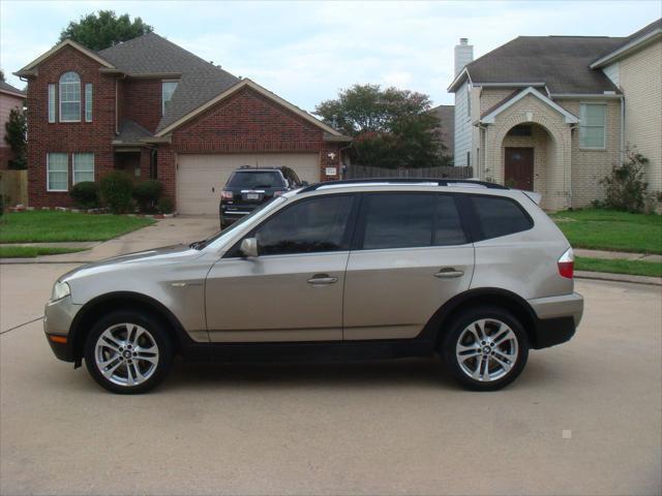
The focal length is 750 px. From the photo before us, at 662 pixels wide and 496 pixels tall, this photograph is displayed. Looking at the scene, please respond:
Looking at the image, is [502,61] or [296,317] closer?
[296,317]

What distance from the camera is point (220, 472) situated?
15.4 feet

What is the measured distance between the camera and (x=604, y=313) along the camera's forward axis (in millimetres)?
10141

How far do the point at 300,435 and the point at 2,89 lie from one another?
37.0 metres

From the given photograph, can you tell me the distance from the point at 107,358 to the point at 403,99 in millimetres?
41775

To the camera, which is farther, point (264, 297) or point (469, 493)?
point (264, 297)

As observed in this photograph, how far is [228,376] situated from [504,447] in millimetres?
2814

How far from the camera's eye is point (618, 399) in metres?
6.27

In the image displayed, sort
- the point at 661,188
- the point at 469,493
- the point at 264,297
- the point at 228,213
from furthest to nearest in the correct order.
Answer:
the point at 661,188 > the point at 228,213 > the point at 264,297 > the point at 469,493

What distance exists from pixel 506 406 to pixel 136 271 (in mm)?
3217

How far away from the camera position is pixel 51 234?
1956 centimetres

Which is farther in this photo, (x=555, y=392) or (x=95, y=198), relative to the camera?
(x=95, y=198)

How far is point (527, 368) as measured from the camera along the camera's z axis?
7.24m

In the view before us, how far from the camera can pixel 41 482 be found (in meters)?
4.58

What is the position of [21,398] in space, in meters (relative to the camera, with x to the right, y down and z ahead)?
(-2.59, 1.26, 6.29)

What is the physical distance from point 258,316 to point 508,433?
85.7 inches

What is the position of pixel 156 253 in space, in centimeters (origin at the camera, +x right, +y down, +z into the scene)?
(-154, 5, 666)

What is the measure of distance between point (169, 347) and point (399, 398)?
1.96m

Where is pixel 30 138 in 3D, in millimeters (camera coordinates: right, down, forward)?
(-12482, -4533, 31266)

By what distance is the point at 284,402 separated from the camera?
6.16 metres

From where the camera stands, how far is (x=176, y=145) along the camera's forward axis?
27.4 meters

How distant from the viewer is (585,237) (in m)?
18.1

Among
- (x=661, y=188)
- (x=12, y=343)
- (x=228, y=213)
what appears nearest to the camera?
(x=12, y=343)
